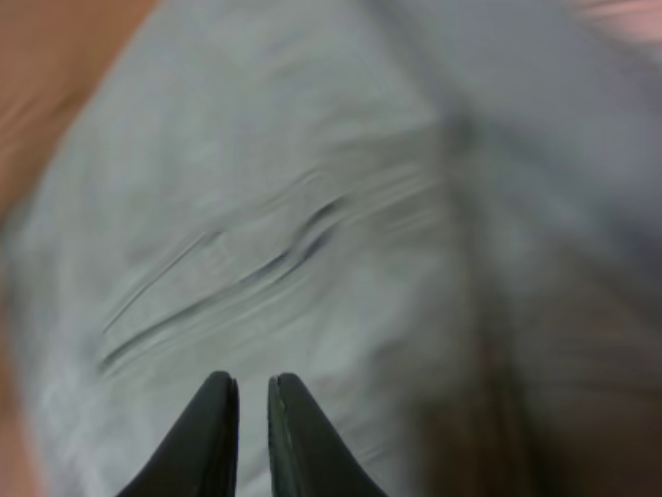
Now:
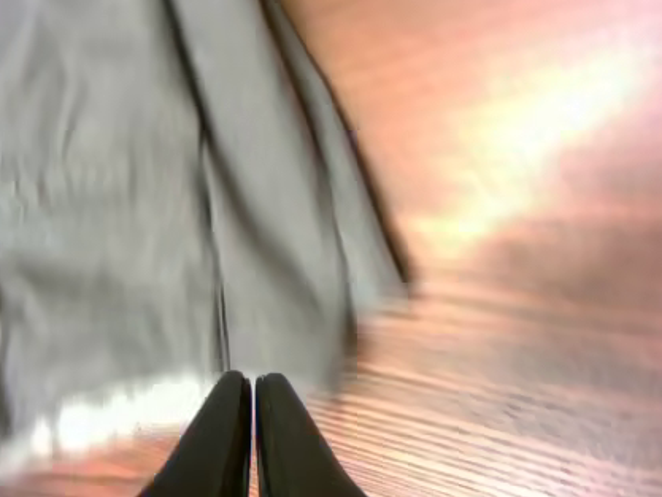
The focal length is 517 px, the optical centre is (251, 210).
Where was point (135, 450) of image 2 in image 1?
out of view
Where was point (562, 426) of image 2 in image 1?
out of view
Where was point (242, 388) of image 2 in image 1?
on the gripper
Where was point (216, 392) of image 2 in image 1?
on the gripper
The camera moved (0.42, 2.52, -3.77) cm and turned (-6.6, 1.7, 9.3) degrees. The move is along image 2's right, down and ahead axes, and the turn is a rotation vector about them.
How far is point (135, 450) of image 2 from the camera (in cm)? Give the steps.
In image 1: out of view, so can't triangulate
Depth ≈ 32.3 cm
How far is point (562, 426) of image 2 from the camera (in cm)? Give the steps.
In image 1: out of view, so can't triangulate
Depth ≈ 19.0 cm
